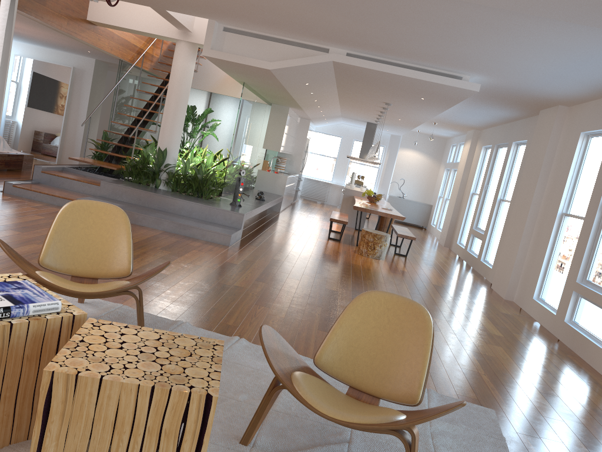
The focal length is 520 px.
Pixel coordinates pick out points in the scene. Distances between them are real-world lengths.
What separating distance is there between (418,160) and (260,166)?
587cm

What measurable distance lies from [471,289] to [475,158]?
4.77m

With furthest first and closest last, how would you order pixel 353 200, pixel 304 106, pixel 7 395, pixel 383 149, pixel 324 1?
pixel 383 149 > pixel 353 200 > pixel 304 106 > pixel 324 1 > pixel 7 395

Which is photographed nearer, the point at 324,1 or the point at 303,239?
the point at 324,1

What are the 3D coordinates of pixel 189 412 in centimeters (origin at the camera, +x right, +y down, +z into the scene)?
(-36, 60, 169)

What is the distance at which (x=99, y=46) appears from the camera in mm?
8229

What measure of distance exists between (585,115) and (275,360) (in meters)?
5.72

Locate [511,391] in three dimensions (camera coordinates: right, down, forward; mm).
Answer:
(1529, 1204, 3792)

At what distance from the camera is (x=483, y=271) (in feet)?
29.3

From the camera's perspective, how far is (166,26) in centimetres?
761

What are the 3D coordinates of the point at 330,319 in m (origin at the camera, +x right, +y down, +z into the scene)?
(0.25, 0.82, 4.54)

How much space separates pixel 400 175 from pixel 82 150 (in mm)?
8872

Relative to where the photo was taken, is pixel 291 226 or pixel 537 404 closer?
pixel 537 404

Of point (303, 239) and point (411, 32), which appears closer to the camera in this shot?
point (411, 32)

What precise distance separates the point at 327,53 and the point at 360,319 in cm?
463

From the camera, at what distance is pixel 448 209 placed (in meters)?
12.3

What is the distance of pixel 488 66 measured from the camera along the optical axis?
5677 mm

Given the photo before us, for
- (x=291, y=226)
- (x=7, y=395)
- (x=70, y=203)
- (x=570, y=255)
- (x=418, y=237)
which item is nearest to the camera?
(x=7, y=395)

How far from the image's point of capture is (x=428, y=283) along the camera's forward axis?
23.4 ft

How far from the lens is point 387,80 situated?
22.6 ft

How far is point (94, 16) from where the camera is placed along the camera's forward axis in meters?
7.70

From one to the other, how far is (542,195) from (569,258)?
50.9 inches

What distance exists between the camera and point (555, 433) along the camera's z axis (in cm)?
325
